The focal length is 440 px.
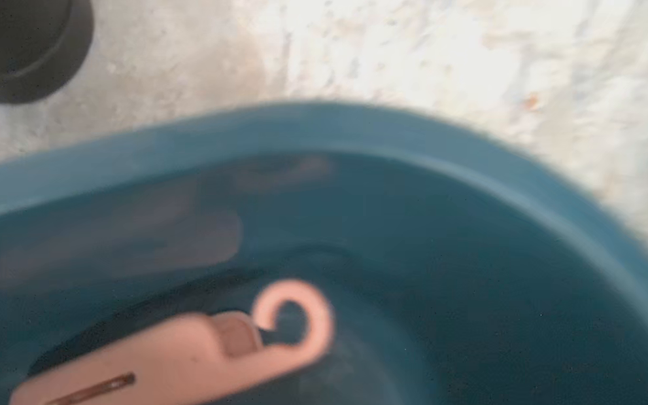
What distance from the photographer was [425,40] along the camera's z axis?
0.134 metres

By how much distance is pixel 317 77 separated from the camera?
12.7cm

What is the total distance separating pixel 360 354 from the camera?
0.346 ft

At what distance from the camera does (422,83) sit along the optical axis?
130 millimetres

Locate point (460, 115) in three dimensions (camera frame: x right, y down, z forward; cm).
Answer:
(3.4, -2.0, 12.9)

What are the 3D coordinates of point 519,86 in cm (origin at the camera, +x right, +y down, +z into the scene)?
(5.0, -2.7, 13.3)

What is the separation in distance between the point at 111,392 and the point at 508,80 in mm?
123

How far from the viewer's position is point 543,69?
0.135 meters

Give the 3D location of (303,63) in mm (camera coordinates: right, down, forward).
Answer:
(-7, -33, 128)

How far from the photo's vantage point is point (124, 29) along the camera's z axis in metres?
0.123

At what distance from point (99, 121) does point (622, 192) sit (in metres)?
0.138

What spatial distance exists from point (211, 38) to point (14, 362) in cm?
9.3

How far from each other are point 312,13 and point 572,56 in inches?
2.75

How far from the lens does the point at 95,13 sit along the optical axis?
0.123 m

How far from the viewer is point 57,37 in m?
0.108

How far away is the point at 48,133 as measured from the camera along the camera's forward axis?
0.113 meters
